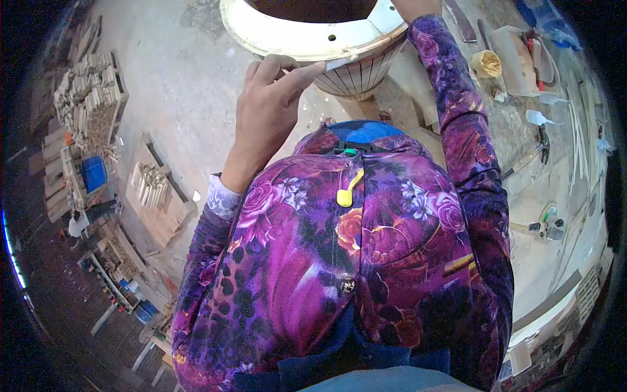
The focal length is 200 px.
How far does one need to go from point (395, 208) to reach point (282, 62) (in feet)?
0.63

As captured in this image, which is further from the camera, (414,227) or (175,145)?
(175,145)

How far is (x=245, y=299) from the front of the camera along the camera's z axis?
0.468 feet

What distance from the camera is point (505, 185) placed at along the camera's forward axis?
30.3 centimetres

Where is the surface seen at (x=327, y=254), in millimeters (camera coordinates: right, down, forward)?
(12, 41, 149)

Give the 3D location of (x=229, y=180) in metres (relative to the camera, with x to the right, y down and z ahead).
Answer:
(-0.105, -0.027, 0.241)

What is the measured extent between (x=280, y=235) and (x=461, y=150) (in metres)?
0.23

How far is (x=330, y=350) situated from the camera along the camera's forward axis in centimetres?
11.5

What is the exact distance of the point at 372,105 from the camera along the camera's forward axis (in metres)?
1.02

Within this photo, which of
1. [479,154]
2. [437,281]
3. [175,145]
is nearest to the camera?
[437,281]

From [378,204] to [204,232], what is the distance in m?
0.25

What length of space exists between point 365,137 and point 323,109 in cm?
94.9

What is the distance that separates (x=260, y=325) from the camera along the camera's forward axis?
0.429 ft

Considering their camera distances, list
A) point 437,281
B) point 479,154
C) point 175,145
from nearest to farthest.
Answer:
point 437,281
point 479,154
point 175,145

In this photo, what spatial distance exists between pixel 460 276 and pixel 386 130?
0.789ft

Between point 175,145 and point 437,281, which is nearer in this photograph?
point 437,281

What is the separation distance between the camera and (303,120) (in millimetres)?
1151

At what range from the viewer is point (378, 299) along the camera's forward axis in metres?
0.13

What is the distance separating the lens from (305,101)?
3.641 feet

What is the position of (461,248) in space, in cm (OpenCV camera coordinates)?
(12.4, 4.0, 13.1)

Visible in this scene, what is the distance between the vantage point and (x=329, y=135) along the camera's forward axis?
0.29 metres

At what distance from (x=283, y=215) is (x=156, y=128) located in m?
2.04
